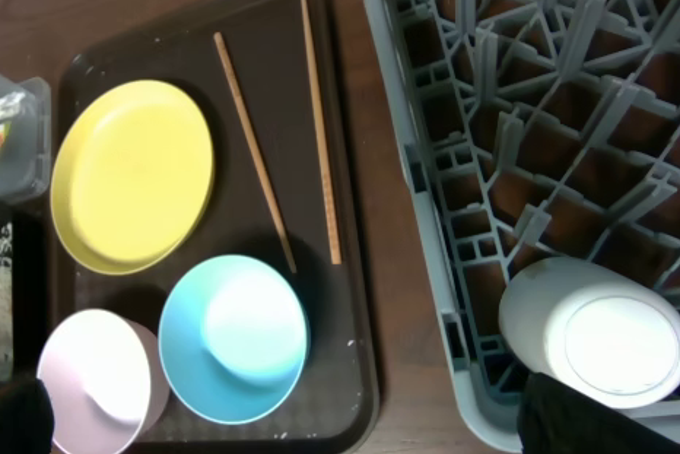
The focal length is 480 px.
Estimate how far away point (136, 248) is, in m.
0.438
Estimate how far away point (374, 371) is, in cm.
33.4
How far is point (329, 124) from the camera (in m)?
0.383
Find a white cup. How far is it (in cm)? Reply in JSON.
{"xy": [596, 333], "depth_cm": 20.8}
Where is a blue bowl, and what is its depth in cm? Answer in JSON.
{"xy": [232, 336], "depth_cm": 38.3}
